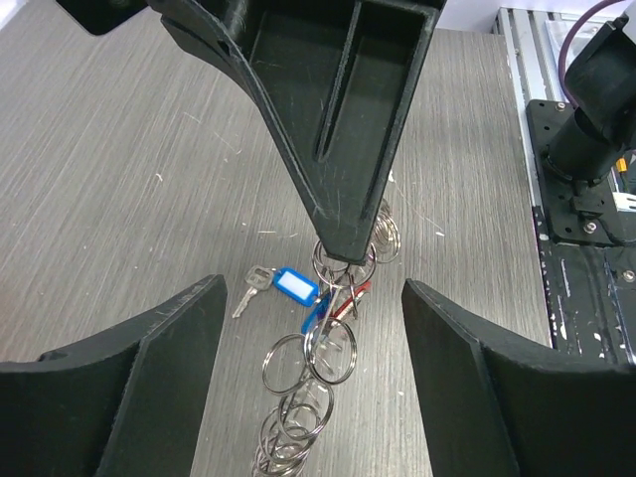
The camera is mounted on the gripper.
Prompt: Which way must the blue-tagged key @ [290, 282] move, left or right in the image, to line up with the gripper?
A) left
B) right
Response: B

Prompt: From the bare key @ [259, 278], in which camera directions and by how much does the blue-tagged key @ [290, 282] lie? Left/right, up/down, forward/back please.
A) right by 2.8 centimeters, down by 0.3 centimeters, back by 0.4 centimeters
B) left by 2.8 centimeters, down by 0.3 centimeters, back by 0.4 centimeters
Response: A

